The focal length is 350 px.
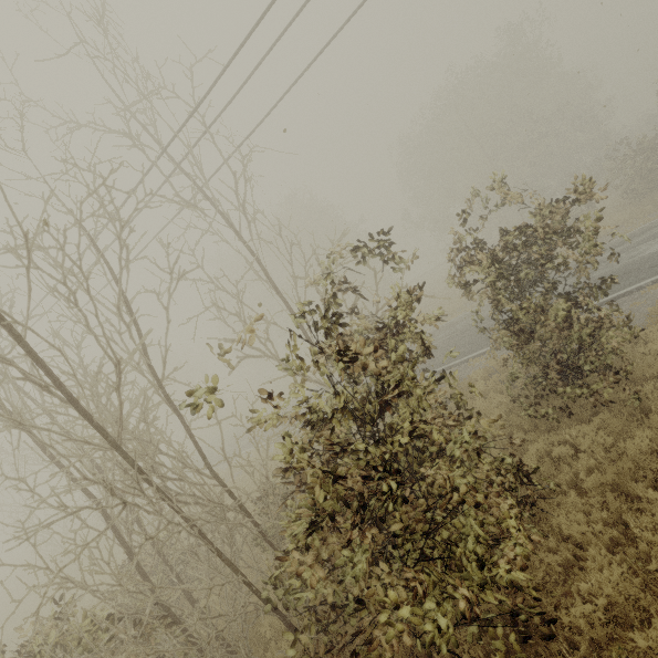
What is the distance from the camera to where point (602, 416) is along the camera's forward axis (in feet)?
24.1

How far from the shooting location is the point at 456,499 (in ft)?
10.7

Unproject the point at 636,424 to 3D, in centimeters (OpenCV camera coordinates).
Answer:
(578, 181, 676)

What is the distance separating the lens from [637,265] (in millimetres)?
13103

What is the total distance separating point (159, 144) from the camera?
9.42 m

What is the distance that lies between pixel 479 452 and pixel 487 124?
31092 mm

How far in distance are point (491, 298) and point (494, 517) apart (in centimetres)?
423

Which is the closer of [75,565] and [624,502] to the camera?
[624,502]

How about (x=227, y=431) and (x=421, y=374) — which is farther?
(x=227, y=431)

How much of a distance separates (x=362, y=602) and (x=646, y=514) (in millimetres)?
4585

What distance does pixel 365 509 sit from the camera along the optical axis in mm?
3263

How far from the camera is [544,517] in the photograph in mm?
5961

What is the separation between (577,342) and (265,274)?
7.22 metres

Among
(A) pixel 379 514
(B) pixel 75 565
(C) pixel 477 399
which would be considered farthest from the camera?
(B) pixel 75 565

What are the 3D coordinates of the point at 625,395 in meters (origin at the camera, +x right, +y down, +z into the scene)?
(6.07, 1.38, 7.37)

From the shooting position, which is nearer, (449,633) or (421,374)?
(449,633)

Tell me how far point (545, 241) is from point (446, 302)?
20879 millimetres

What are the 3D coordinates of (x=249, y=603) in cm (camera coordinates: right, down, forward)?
(-116, 397, 503)

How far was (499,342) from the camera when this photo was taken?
7230mm

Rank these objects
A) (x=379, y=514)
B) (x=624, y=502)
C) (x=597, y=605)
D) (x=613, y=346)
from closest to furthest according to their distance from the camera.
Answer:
(x=379, y=514), (x=597, y=605), (x=624, y=502), (x=613, y=346)

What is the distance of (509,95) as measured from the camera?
29.2 m
